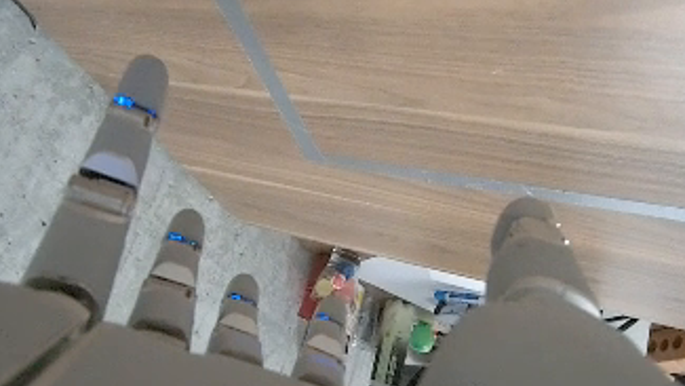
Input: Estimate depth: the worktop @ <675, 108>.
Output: 274 mm.
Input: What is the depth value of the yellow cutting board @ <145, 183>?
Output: Not in this picture.
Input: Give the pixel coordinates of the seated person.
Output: Not in frame.
